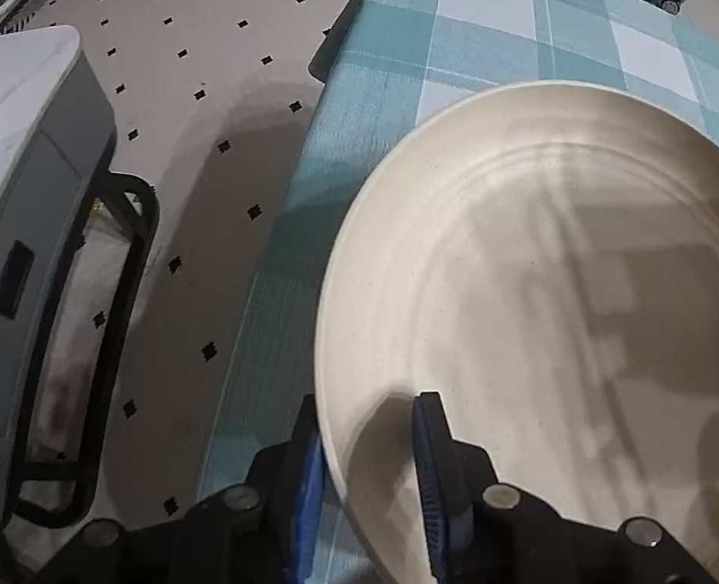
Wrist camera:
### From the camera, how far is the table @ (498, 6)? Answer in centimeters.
Close to 30.1 centimeters.

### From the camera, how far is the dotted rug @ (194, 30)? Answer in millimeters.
876 millimeters, roughly.

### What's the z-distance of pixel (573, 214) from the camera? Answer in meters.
It's roughly 0.156 meters from the lens.

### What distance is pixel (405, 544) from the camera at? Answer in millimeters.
About 106 millimeters.

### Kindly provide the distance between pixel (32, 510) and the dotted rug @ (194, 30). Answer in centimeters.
97.4 centimeters

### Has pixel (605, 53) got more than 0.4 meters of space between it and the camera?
no

